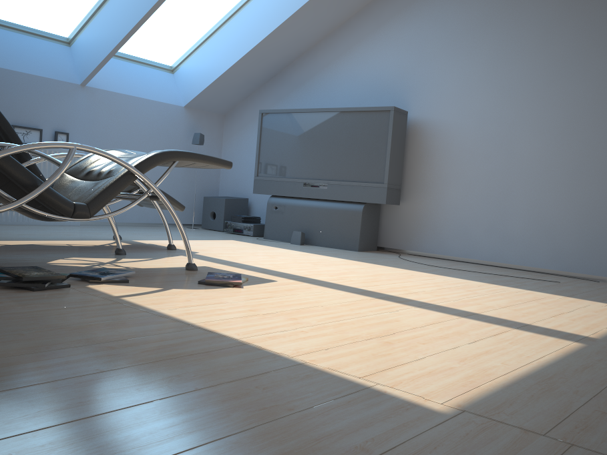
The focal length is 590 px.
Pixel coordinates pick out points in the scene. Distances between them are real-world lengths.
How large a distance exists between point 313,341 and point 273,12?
5.15 metres

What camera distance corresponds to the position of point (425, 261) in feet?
17.7

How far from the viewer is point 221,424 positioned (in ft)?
4.07

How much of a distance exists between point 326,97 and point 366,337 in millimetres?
5001

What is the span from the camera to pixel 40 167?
591 cm

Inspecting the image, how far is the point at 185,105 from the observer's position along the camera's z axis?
288 inches

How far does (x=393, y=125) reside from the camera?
5.76 m

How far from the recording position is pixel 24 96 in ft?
19.2

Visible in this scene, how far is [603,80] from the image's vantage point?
4922 mm

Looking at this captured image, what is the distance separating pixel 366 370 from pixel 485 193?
4183mm

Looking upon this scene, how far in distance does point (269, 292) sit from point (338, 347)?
1.05 metres

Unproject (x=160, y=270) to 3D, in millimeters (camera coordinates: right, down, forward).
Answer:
(-835, 252, 3453)

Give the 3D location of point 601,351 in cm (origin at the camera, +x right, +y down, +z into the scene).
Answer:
(113, 47, 225)

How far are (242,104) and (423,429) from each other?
22.2ft

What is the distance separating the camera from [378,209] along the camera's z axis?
617 centimetres

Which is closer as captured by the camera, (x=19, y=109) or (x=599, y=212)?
(x=599, y=212)

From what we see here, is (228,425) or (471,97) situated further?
(471,97)

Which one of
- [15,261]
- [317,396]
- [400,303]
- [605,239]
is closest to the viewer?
[317,396]

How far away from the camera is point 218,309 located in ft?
8.01

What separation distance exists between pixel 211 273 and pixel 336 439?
216cm

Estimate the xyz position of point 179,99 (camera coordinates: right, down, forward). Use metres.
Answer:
(-1.54, -1.60, 7.35)

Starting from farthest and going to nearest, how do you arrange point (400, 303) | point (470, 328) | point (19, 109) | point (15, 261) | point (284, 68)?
point (284, 68), point (19, 109), point (15, 261), point (400, 303), point (470, 328)

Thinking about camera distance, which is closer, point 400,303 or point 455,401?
point 455,401
